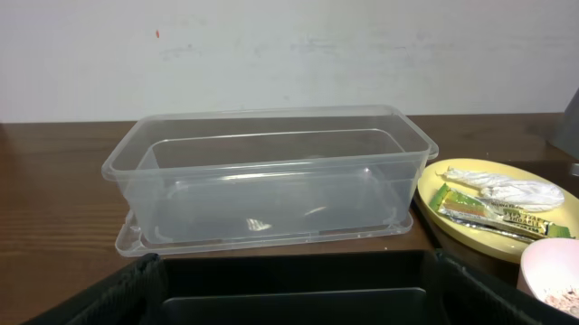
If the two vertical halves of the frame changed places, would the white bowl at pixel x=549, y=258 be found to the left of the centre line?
yes

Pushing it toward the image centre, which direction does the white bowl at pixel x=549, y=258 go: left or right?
left

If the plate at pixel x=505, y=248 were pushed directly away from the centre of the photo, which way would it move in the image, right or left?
right

